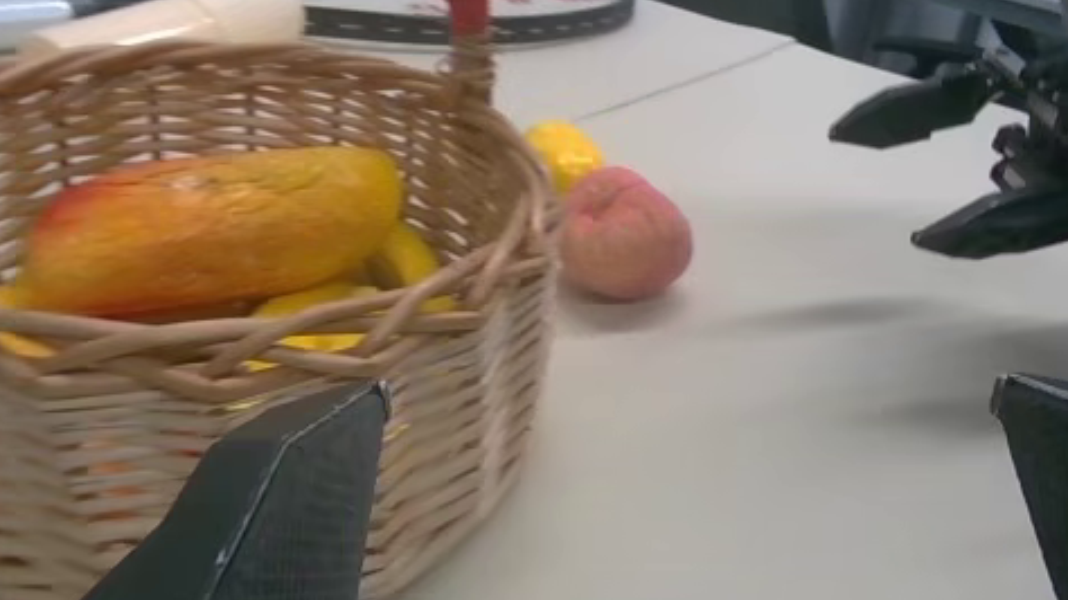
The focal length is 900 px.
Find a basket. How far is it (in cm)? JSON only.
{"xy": [55, 459], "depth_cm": 19.4}
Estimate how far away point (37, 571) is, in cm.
22.3
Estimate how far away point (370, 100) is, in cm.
32.9
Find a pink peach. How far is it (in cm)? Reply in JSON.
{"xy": [625, 237], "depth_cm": 37.6}
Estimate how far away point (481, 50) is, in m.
0.299
